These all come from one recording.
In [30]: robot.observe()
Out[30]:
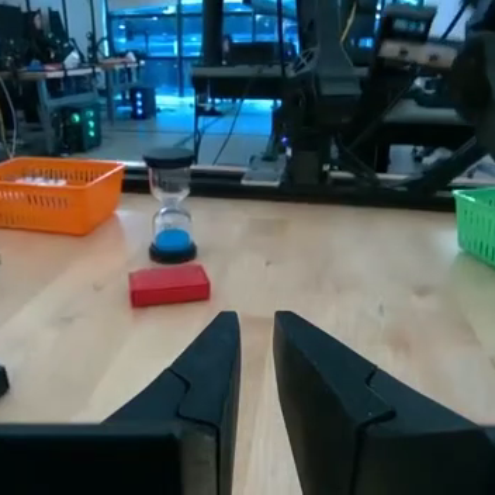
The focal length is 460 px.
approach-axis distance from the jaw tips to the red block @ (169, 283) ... 8.8 inches
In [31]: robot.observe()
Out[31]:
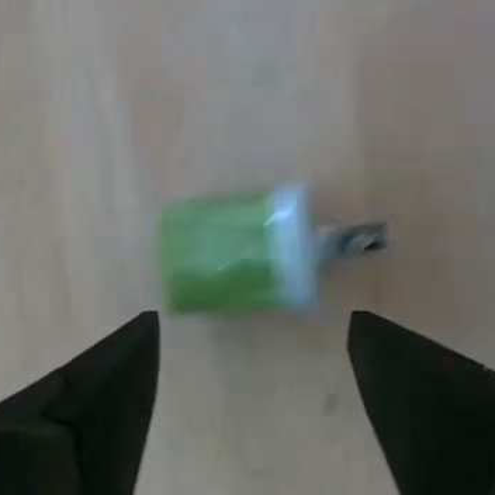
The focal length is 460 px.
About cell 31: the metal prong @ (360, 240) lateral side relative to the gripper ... right
